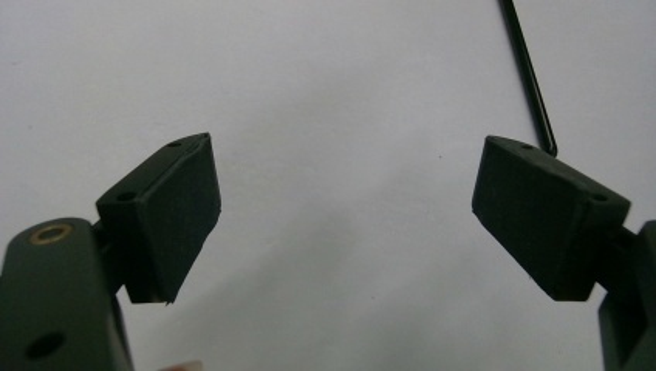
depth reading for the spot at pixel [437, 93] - 17.3 centimeters.
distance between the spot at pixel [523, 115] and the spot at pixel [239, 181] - 14.3 centimeters.
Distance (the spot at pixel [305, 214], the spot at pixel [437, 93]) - 9.3 centimeters.
